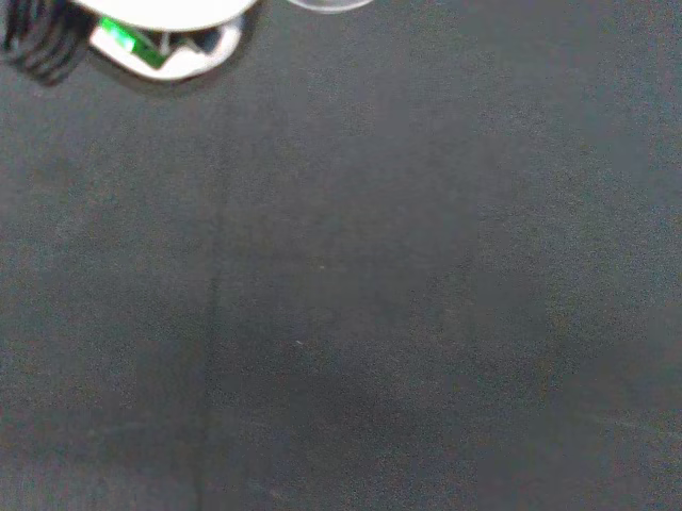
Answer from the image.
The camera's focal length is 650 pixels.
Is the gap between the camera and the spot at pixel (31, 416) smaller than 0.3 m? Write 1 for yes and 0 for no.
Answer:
1
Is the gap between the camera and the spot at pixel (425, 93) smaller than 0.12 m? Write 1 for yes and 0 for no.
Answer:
0
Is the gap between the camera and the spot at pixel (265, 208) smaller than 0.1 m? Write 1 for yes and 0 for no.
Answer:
0
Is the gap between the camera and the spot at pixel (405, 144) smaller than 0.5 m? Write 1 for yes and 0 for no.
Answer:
1
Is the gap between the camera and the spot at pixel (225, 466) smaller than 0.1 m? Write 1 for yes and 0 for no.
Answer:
0
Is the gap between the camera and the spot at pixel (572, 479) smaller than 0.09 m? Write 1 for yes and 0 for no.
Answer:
0
